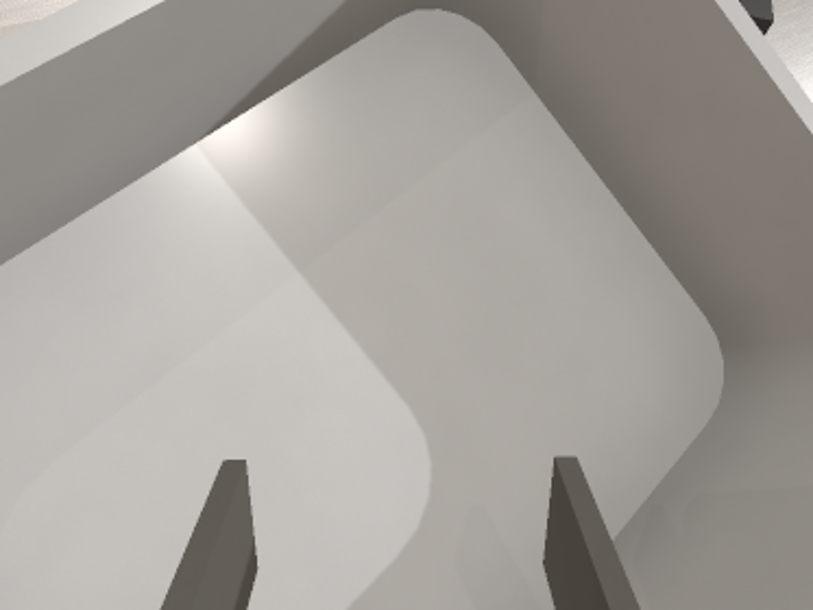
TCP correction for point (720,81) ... 9.8 cm to the right and 6.3 cm up.
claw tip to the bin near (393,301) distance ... 11.7 cm.
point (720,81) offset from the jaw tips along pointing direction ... 10.7 cm.
